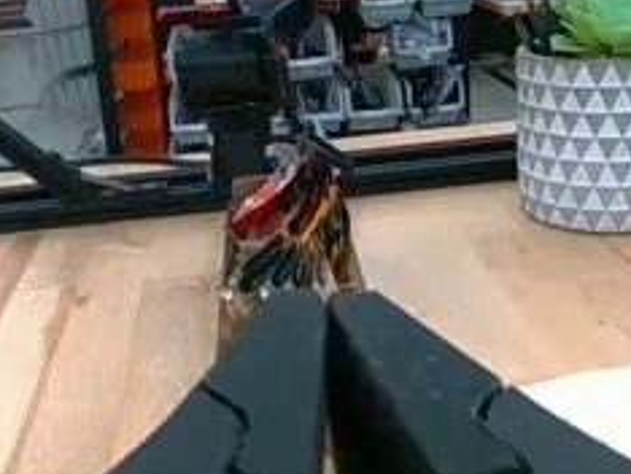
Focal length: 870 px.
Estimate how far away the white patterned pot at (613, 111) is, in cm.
61.3
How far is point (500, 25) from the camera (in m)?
2.338
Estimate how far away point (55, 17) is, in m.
2.922
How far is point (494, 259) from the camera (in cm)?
59.2
